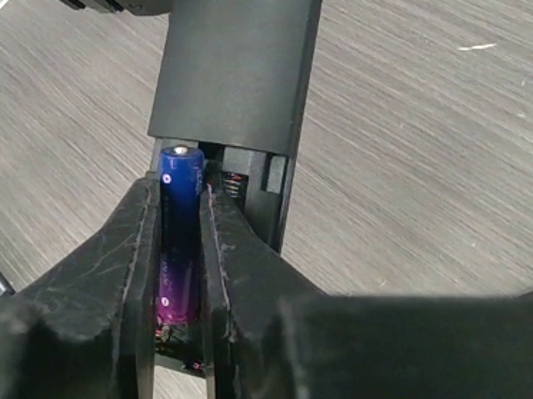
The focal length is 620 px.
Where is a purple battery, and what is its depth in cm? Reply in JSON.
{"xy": [179, 170], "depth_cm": 13.9}
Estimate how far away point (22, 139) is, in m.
0.576
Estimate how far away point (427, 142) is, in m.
0.432
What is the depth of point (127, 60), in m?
0.566
